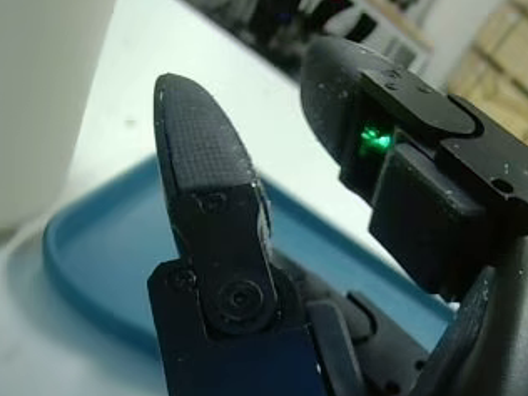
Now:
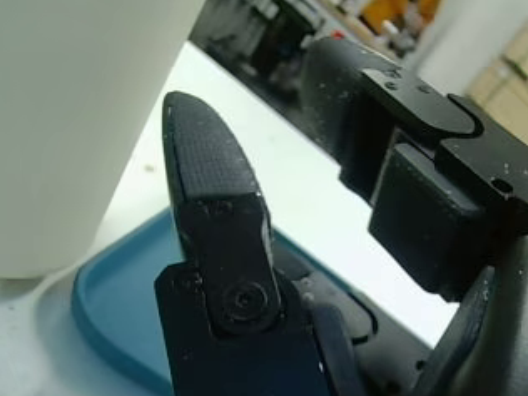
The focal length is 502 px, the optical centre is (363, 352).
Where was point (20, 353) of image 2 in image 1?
out of view
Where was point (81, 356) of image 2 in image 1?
[59, 313]
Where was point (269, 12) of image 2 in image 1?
out of view
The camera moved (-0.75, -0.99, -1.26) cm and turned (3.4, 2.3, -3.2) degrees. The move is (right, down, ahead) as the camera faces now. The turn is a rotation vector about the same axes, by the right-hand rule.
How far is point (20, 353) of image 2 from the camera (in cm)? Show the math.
Match in image 1: out of view, so can't triangulate
Depth ≈ 15.5 cm
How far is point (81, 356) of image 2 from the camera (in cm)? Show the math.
Match in image 1: (59, 313)
Lens distortion: small
Without the rotation = (59, 313) rotated by (-3.4, -2.3, 3.2) degrees = (34, 324)
Shift in x = 34 - 81 = -47 px
Pixels from centre = 34 - 363 = -329 px
Depth = (focal length * move right - pixels from centre * move ahead) / shift = (502 * (-0.75) - (-329) * (-1.26)) / (-47) = (-376.5 - 414.54) / (-47) = -791.04 / (-47) = 16.8 cm
